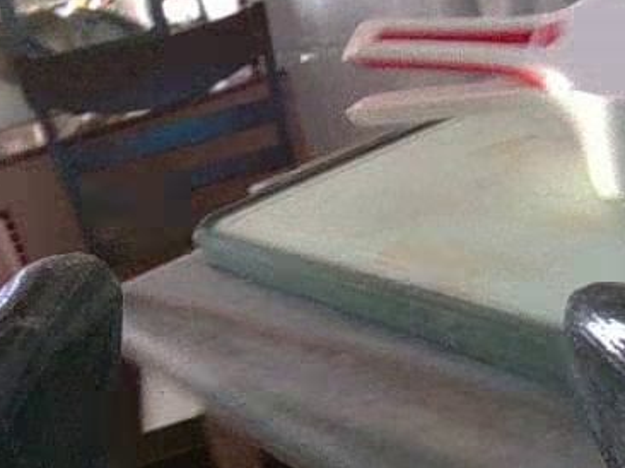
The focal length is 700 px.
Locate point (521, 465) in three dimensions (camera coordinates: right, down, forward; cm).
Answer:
(5.6, 6.2, 18.3)

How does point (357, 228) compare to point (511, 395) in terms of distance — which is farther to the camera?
point (357, 228)

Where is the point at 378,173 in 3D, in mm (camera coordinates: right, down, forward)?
(37, -34, 398)

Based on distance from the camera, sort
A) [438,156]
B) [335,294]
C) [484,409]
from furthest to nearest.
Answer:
[438,156] > [335,294] > [484,409]

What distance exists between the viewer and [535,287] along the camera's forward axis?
23.5 cm

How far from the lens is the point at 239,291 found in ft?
1.077

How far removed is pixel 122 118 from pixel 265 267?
732 mm

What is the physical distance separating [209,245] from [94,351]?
11.09 inches

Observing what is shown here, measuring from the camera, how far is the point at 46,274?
8.6 centimetres

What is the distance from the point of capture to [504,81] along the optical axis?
0.329 m

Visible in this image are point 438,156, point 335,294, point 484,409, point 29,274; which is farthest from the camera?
point 438,156

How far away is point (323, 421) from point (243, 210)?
7.46 inches

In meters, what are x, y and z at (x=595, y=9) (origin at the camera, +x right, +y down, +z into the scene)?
(0.129, -0.103, 0.320)

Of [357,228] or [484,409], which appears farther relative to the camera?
[357,228]

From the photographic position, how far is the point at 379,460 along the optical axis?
197mm

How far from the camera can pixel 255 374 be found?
0.257m

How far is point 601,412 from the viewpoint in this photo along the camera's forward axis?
9.2 centimetres

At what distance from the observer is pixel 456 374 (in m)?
0.227

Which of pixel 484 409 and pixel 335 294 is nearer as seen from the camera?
pixel 484 409

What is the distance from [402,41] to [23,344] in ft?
1.061

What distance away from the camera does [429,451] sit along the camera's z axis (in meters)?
0.196

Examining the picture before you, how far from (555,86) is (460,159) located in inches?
3.54

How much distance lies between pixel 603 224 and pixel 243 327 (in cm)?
15.1
